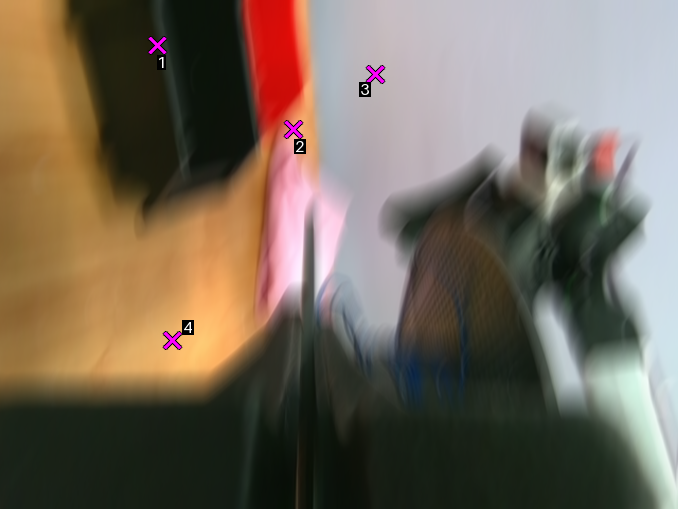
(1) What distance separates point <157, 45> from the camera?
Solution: 29.0 cm
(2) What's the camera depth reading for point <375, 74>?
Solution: 79.9 cm
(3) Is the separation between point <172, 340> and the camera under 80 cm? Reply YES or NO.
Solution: YES
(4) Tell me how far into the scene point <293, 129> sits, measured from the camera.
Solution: 67.1 cm
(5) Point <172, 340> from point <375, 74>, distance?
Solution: 59.2 cm
